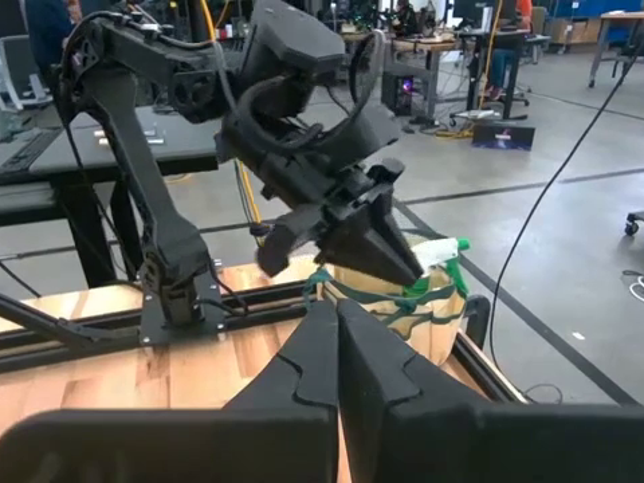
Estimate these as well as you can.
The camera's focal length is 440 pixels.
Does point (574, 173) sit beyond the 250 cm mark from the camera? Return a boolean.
True
